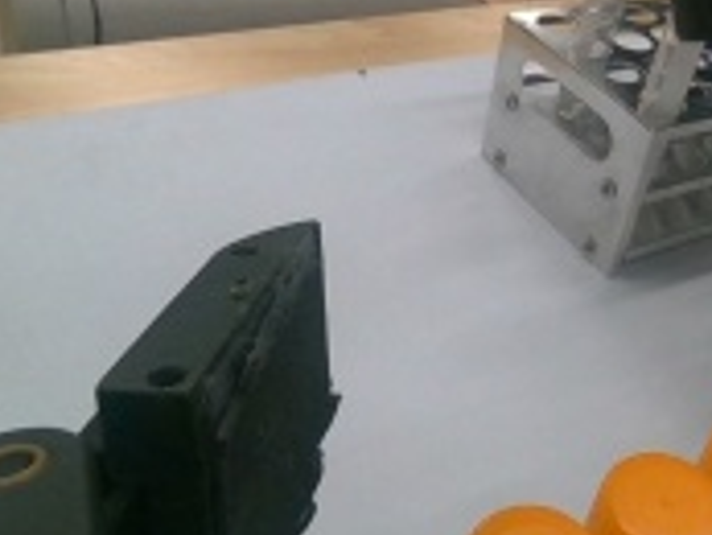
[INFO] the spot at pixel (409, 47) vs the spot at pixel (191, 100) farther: spot at pixel (409, 47)
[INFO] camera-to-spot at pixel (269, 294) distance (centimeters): 8.9
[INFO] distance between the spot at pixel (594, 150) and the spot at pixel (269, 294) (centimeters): 29.5
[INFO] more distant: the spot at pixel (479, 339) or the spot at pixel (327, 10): spot at pixel (327, 10)
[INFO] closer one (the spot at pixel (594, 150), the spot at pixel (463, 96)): spot at pixel (594, 150)
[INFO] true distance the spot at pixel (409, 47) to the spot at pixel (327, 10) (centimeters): 169.7
